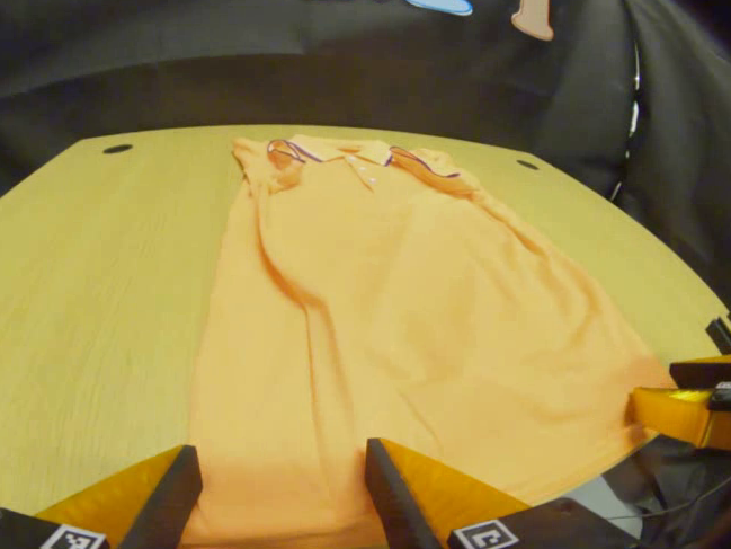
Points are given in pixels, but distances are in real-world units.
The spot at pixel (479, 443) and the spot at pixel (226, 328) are 17.8 centimeters apart.
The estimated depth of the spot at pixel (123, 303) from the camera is 21.9 centimeters.
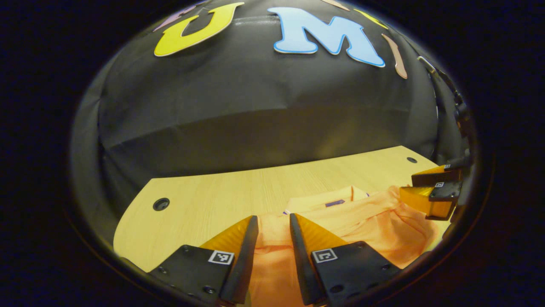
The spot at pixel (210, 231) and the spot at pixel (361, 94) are 52.6 centimeters apart.
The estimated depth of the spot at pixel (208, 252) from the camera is 6.0 centimeters.
